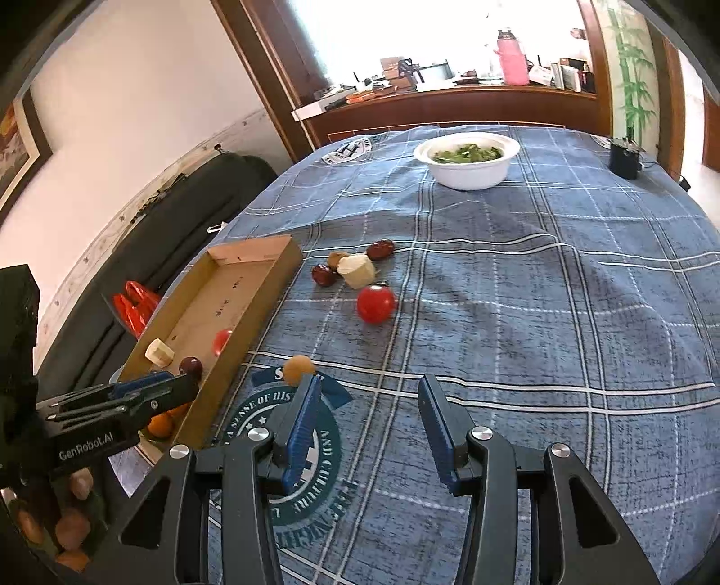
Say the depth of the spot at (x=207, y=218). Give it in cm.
I'd estimate 108.5 cm.
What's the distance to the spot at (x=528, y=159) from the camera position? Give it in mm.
353 mm from the camera.
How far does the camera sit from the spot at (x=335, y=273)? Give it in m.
Close to 0.294 m.
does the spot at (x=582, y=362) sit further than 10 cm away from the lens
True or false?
True.
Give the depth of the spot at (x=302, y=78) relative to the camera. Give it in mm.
957 mm, roughly.
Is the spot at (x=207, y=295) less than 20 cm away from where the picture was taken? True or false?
False.
